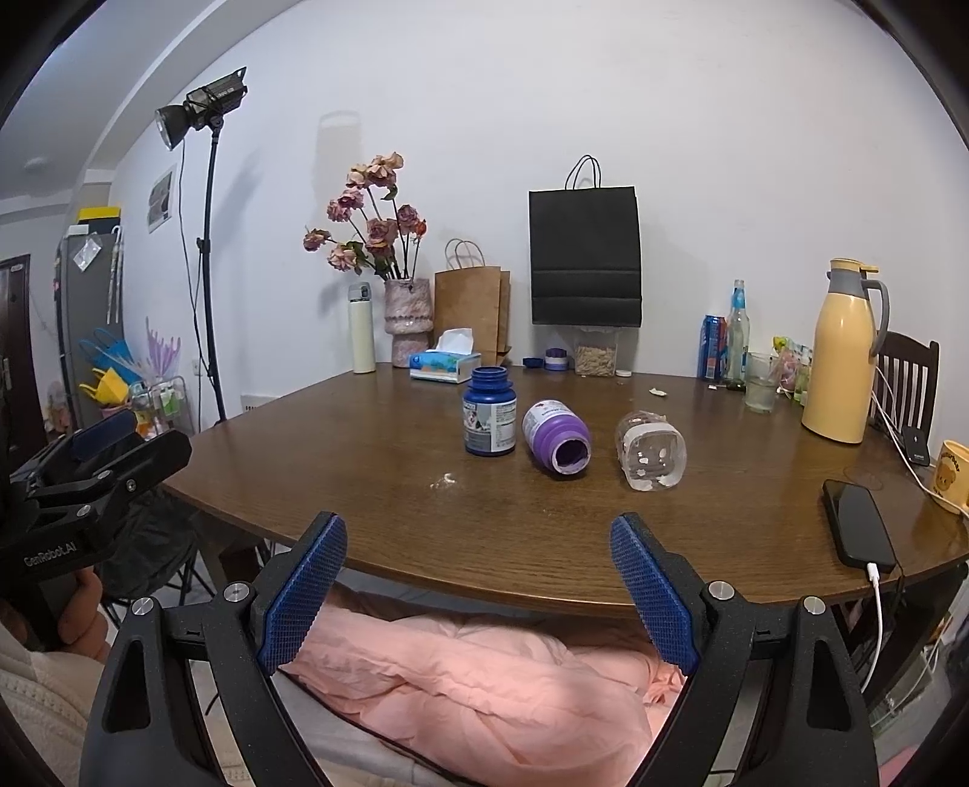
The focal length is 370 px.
> Camera distance of the blue jar at (489,400) (mm)?
The blue jar at (489,400) lies at roughly 412 mm from the camera.
> Camera distance of the flower vase at (409,315) (mm)?
The flower vase at (409,315) lies at roughly 920 mm from the camera.
> Camera distance of the purple jar at (560,441) (mm)?
The purple jar at (560,441) lies at roughly 355 mm from the camera.
> How about the blue jar at (489,400), does it exceed 43 mm across? (Y/N)
Y
> Need to know how long the blue jar at (489,400) is before moving on. Give it in mm.
Physically, the blue jar at (489,400) is about 102 mm in length.
> is the purple jar at (560,441) over 30 mm wide
(Y/N)
Y
> The flower vase at (409,315) from the blue jar at (489,400), distance (mm)?
From the flower vase at (409,315) to the blue jar at (489,400) it is 590 mm.
